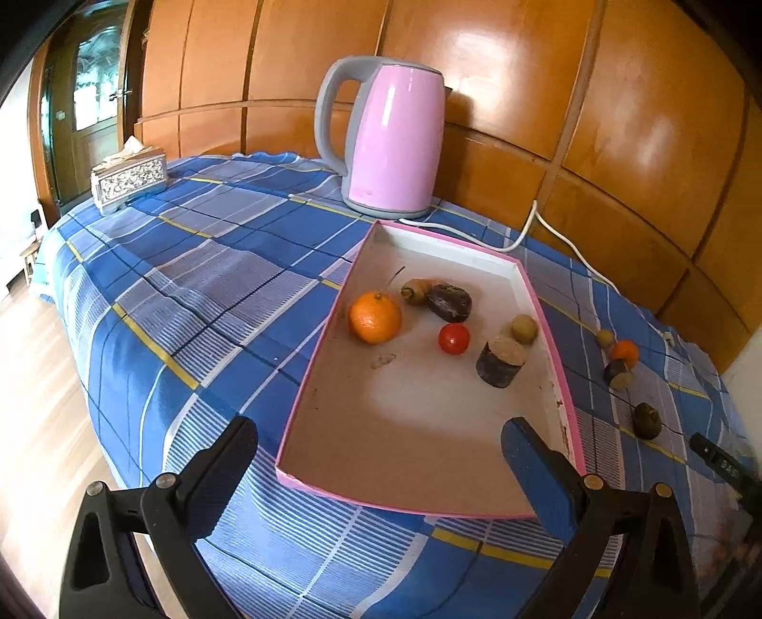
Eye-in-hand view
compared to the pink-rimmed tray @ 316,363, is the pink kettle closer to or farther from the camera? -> Farther
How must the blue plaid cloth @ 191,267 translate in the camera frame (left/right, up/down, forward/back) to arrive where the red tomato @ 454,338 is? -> 0.255 metres to the right, 0.073 metres down, 0.045 metres back
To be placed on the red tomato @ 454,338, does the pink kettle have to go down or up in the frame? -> Down
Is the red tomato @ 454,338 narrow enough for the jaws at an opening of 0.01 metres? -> No
